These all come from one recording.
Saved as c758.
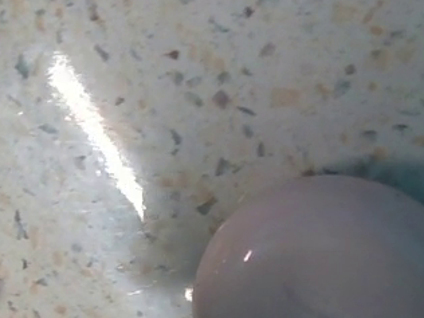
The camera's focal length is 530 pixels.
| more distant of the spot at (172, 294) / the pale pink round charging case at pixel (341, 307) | The spot at (172, 294) |
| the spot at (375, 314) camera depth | 3.1 in |
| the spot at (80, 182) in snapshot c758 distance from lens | 4.3 in |
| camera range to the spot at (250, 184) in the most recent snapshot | 3.9 in |
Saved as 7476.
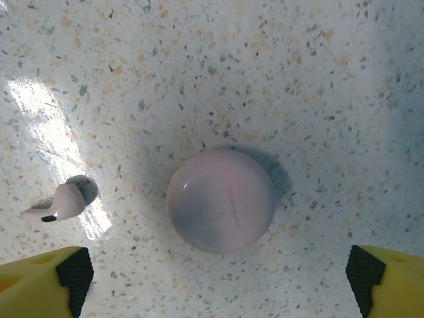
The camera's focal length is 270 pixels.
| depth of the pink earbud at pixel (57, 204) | 4.7 in |
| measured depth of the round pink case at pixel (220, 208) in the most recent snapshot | 4.7 in |
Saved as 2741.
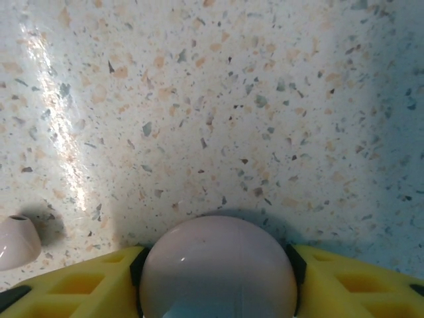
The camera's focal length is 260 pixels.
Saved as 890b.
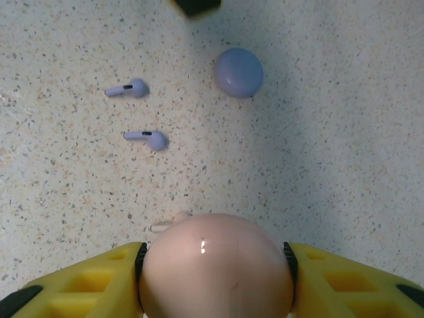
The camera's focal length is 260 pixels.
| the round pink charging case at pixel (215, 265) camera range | 2.7 in |
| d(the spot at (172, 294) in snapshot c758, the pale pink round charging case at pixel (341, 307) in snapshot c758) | 1.6 in |
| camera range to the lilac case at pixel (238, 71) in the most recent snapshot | 9.6 in |
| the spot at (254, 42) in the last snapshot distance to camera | 11.1 in |
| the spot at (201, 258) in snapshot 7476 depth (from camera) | 5.6 in |
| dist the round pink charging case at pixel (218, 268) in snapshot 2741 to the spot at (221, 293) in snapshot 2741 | 0.3 in |
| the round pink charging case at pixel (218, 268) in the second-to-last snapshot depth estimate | 2.8 in |
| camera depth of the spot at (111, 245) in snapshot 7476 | 5.5 in |
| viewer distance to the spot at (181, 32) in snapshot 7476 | 4.5 in |
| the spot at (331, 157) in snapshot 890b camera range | 11.1 in |
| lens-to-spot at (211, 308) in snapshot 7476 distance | 6.0 in |
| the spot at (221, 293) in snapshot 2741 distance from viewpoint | 2.8 in |
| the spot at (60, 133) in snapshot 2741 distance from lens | 3.1 in |
